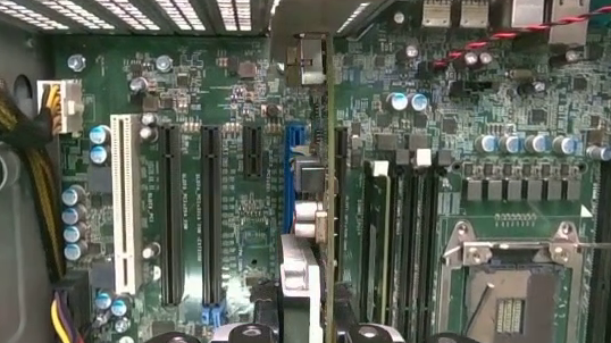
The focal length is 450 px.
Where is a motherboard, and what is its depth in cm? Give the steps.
Pixel: (468, 160)
Endpoints: (61, 163), (598, 197)
Span in pixels = √((598 − 61)² + (197 − 163)²) = 538 px
Physical span ≈ 27.7 cm
Distance from the camera = focal length × physical span / span in pixels = 450 × 27.7 / 538 = 23.2 cm
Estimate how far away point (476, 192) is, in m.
0.222
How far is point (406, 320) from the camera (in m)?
0.232
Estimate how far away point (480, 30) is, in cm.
21.9
